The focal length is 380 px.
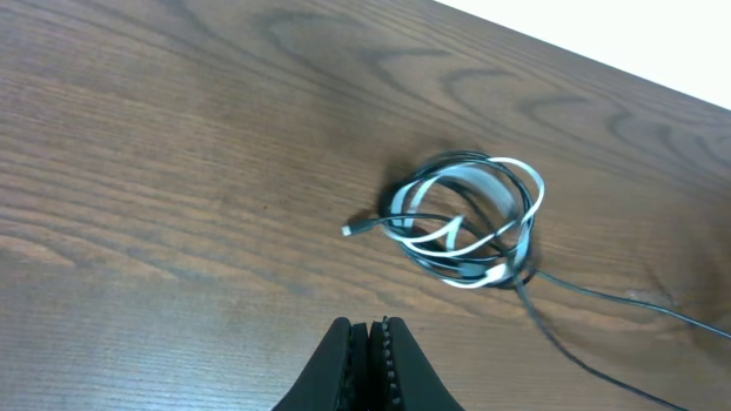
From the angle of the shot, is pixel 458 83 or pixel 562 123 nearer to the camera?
pixel 458 83

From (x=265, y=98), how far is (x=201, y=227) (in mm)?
132

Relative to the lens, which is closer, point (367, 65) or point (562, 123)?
point (367, 65)

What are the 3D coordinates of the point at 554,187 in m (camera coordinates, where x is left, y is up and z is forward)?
(-0.219, 0.021, 0.440)

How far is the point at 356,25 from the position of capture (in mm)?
403

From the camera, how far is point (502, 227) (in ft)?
1.331

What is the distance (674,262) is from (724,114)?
0.278 m

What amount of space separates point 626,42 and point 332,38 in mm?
373

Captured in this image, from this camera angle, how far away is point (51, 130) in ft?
0.980

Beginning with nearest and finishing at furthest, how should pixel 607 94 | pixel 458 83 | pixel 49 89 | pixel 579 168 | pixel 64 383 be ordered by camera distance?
1. pixel 64 383
2. pixel 49 89
3. pixel 458 83
4. pixel 579 168
5. pixel 607 94

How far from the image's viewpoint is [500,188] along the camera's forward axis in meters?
0.413

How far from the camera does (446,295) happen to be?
372 mm

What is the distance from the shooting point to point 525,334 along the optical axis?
15.35 inches

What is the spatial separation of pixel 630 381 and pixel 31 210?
1.943 ft

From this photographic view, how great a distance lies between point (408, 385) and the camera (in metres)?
0.063

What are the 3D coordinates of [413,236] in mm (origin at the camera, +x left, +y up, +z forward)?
(-46, -30, 371)

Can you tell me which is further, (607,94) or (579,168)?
(607,94)

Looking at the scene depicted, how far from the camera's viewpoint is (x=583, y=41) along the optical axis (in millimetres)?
480

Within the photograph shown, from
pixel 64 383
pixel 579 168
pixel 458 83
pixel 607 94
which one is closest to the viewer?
pixel 64 383

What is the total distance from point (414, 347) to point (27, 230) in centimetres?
33.1

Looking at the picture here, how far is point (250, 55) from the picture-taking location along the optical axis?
36.1cm

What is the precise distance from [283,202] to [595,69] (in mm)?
450

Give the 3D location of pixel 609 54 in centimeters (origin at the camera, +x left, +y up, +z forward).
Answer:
(-32.2, 19.9, 49.6)
